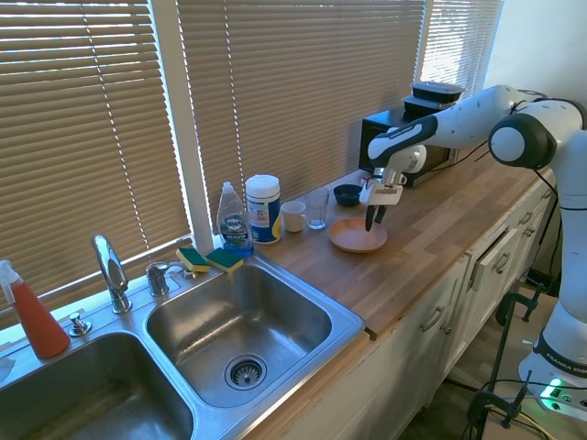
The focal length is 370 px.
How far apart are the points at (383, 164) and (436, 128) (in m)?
0.194
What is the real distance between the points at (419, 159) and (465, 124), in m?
0.232
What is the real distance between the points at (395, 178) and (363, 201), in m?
0.130
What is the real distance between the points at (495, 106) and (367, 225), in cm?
55.4
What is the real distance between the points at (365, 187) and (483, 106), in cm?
42.6
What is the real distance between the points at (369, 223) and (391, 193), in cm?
12.6
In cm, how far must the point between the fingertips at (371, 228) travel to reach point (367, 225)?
3.7
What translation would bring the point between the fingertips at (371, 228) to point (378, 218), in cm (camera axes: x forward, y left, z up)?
0.6, -2.7, 3.5
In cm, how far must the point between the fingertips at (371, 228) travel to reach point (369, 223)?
4.4
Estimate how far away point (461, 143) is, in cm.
88.8
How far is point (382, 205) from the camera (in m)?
1.259
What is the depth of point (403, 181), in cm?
123.6
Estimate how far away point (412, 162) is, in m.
1.071
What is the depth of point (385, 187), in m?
1.194
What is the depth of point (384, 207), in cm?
125.6
